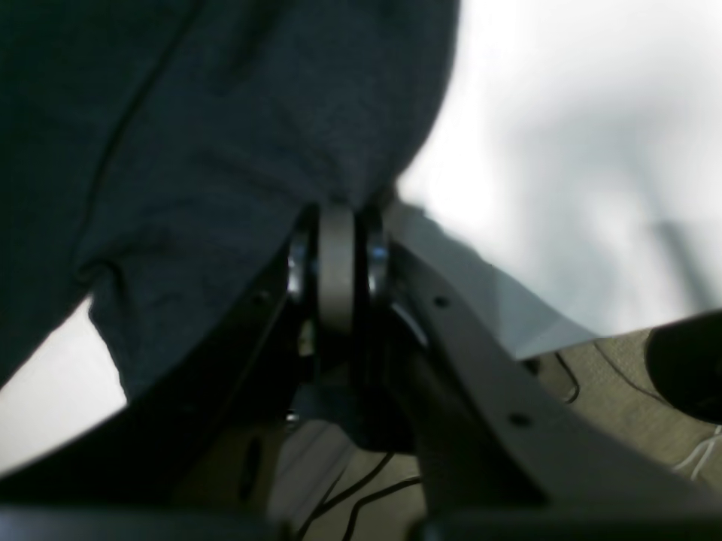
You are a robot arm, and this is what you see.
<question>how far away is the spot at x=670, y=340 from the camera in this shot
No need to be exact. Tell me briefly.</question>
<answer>721 mm.</answer>
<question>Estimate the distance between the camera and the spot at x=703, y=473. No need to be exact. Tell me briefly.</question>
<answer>Around 780 mm.</answer>
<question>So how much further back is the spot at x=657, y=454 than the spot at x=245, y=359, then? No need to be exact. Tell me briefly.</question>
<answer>Depth difference is 735 mm.</answer>
